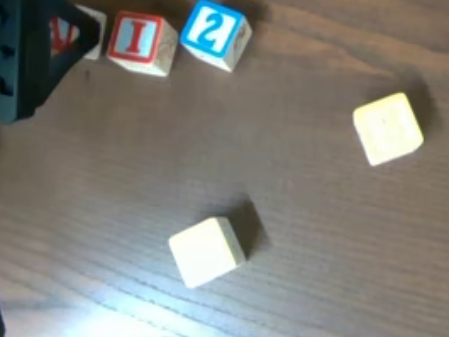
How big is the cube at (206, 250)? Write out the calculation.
Actual size: about 3.4 cm
Opposite edges: (178, 265), (234, 237)
Size in pixels = sqrt((234 - 178)^2 + (265 - 237)^2) = 63 px
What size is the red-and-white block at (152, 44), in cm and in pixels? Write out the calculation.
Actual size: about 3.8 cm
Opposite edges: (112, 37), (176, 49)
Size in pixels = sqrt((176 - 112)^2 + (49 - 37)^2) = 65 px
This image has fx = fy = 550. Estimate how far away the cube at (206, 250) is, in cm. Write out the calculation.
Distance = focal length * actual size / size in pixels = 550 * 3.4 / 63 = 29.7 cm
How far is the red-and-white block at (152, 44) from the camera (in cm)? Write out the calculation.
Distance = focal length * actual size / size in pixels = 550 * 3.8 / 65 = 32.2 cm
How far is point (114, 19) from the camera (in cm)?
36.5
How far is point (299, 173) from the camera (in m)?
0.328
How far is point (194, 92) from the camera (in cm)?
34.8
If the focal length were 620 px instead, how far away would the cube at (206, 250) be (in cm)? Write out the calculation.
Distance = focal length * actual size / size in pixels = 620 * 3.4 / 63 = 33.5 cm
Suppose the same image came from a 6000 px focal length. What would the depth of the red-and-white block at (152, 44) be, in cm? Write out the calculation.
Distance = focal length * actual size / size in pixels = 6000 * 3.8 / 65 = 350.8 cm
